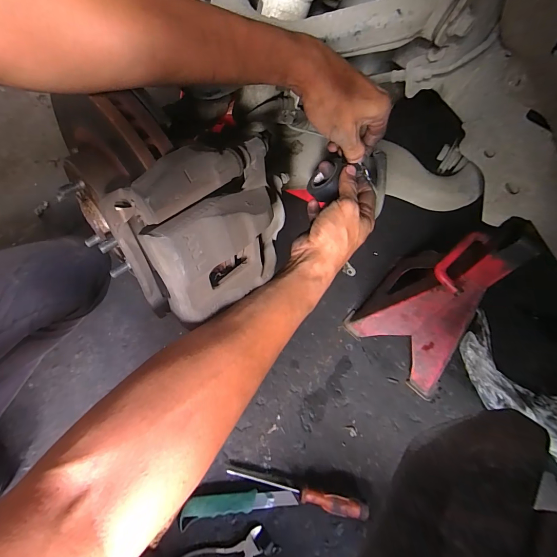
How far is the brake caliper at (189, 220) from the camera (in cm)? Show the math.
Endpoints: (130, 271), (285, 178)
Physical size ≈ 16.7 cm
Size in the image = √((285 − 130)² + (271 − 178)²) = 181 px
Focal length ≈ 310 px
Depth = focal length × physical size ÷ size in the image = 310 × 16.7 ÷ 181 = 28.6 cm
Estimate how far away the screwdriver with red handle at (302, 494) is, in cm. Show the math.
Endpoints: (225, 471), (369, 515)
Physical size ≈ 24.6 cm
Size in the image = √((369 − 225)² + (515 − 471)²) = 151 px
Depth = focal length × physical size ÷ size in the image = 310 × 24.6 ÷ 151 = 50.5 cm
